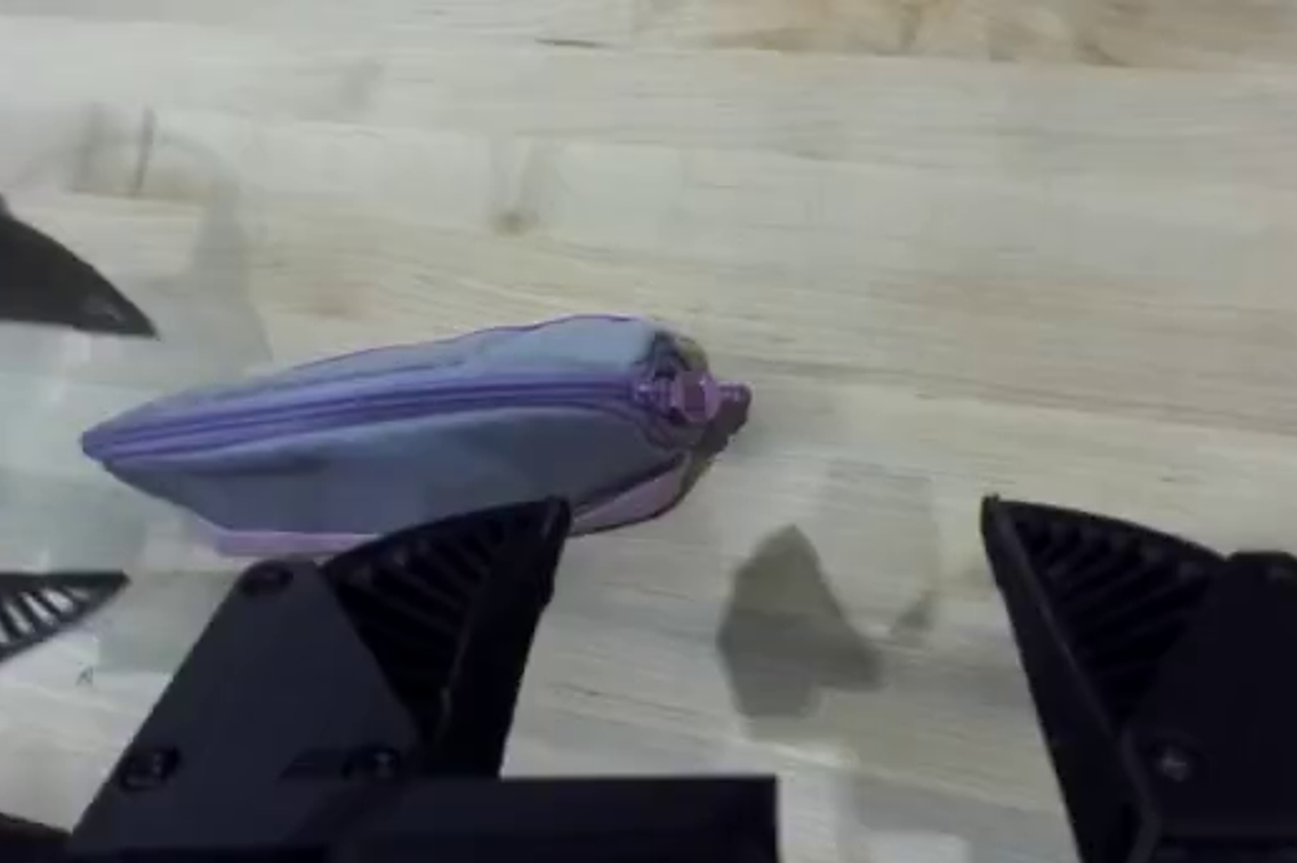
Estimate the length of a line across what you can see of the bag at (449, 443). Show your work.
Actual size ~ 23.6 cm
Endpoints: (140, 489), (748, 399)
Size in the image = sqrt((748 - 140)**2 + (489 - 399)**2) = 615 px
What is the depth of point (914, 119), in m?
0.372
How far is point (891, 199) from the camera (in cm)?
36.9
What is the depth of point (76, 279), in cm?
34.4
